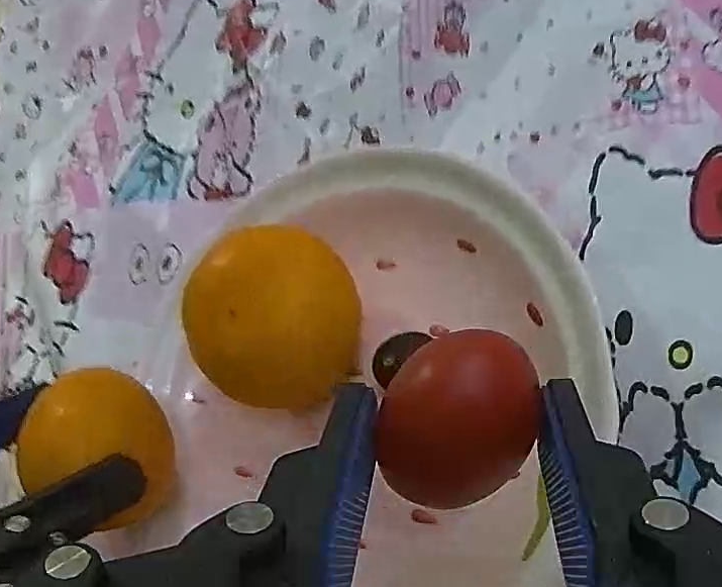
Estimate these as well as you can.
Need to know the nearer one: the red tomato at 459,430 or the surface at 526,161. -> the red tomato at 459,430
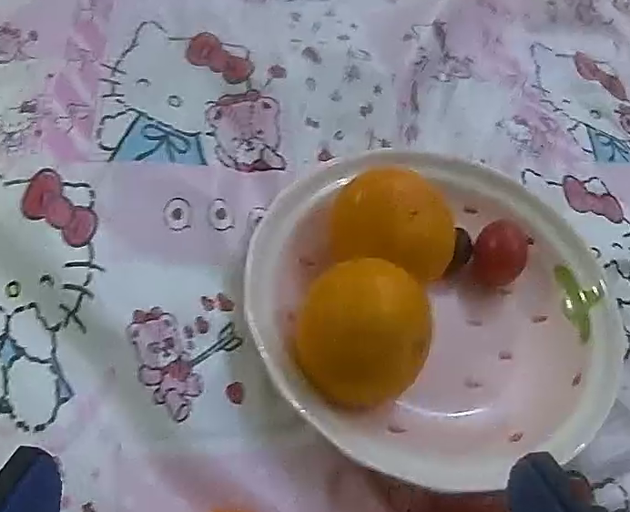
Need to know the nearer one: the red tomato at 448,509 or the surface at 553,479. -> the surface at 553,479
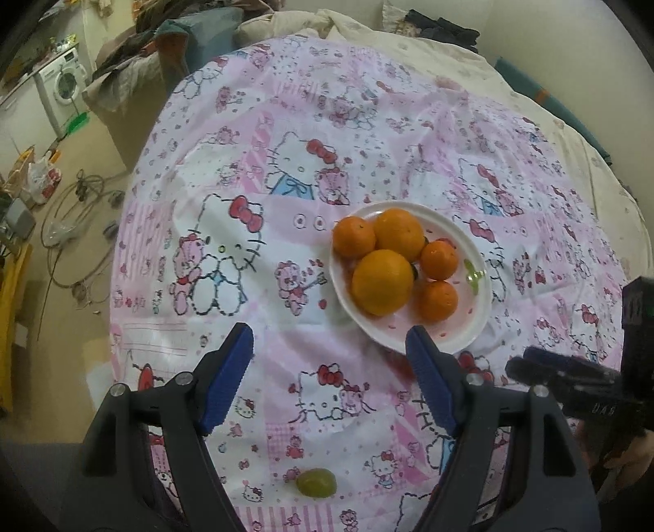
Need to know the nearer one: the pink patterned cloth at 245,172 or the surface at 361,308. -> the surface at 361,308
